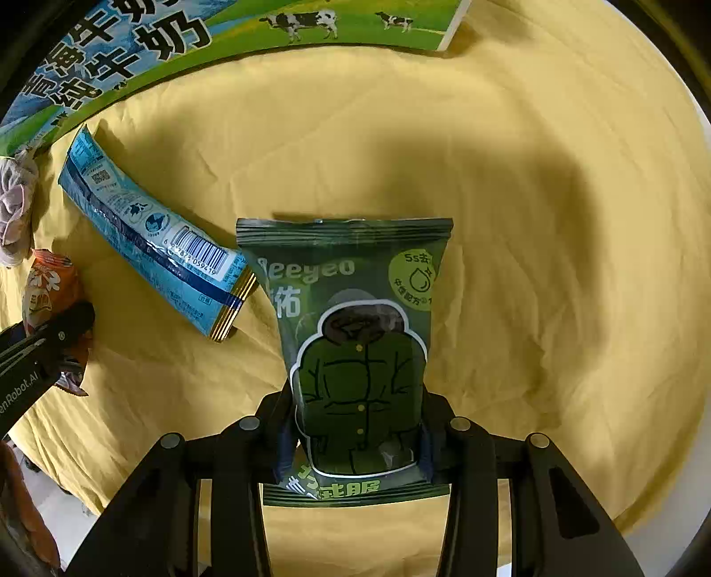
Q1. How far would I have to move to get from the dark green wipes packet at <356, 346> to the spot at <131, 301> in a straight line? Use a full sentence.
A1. As the crow flies, the dark green wipes packet at <356, 346> to the spot at <131, 301> is 16.1 cm.

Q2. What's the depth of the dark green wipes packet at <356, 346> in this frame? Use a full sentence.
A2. From the viewpoint of this photo, the dark green wipes packet at <356, 346> is 7.7 cm away.

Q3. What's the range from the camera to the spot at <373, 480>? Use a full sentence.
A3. The spot at <373, 480> is at a depth of 8.0 cm.

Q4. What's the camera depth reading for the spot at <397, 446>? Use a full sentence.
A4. The spot at <397, 446> appears at a camera distance of 7.9 cm.

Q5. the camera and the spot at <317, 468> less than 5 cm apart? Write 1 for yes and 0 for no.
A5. 0

